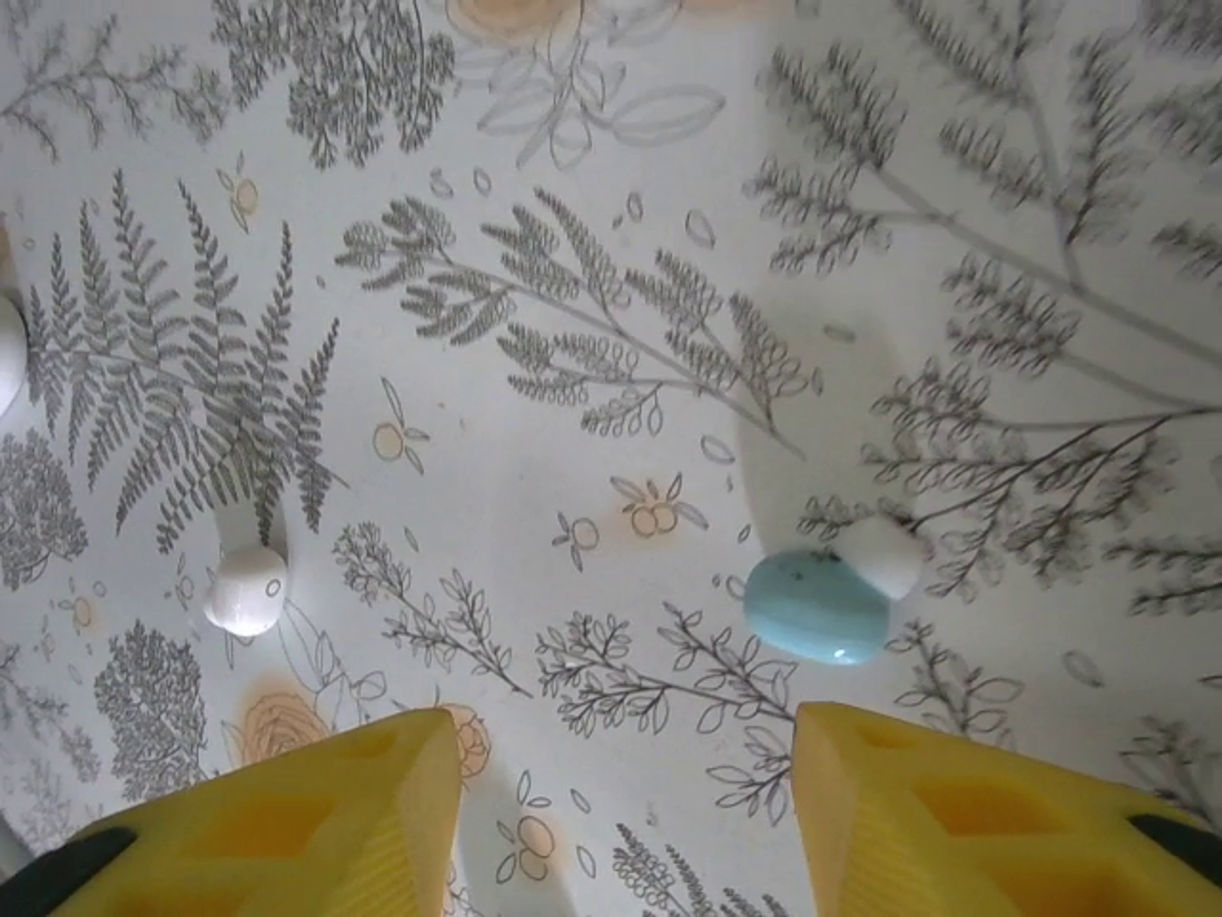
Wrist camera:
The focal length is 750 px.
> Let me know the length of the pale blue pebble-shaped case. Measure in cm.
2.1 centimeters
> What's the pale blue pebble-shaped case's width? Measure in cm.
1.5 centimeters
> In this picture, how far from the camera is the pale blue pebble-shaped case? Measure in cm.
11.0 centimeters
